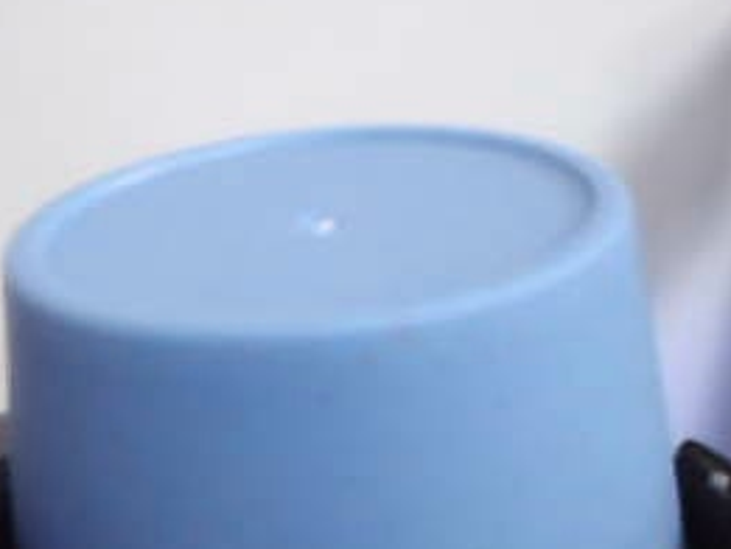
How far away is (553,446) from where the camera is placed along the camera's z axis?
9.9 centimetres

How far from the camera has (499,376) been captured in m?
0.095

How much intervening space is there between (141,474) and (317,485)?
0.014 metres

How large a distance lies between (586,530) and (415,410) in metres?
0.020

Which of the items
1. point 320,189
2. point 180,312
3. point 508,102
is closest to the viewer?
point 180,312

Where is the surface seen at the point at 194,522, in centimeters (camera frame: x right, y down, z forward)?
(-1.3, 1.8, 9.4)

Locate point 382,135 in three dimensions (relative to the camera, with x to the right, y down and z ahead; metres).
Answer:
(0.002, -0.014, 0.127)

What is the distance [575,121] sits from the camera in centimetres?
101.8

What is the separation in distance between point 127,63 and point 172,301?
2.302 feet

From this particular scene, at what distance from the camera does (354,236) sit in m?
0.105

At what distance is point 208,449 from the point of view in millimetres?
93

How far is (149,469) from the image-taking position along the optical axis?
0.095 meters

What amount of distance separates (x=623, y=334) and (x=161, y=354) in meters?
0.038

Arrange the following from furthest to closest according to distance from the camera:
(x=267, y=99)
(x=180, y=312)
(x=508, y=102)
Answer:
1. (x=508, y=102)
2. (x=267, y=99)
3. (x=180, y=312)

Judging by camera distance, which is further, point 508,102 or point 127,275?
point 508,102

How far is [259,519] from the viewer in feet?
0.306

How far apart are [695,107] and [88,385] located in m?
1.054

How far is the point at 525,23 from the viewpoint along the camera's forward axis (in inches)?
37.23

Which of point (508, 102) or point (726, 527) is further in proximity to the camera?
point (508, 102)

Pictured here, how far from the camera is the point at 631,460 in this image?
10.6 centimetres

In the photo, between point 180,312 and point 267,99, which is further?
point 267,99

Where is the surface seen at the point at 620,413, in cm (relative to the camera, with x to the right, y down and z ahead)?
(2.1, 1.1, 10.5)
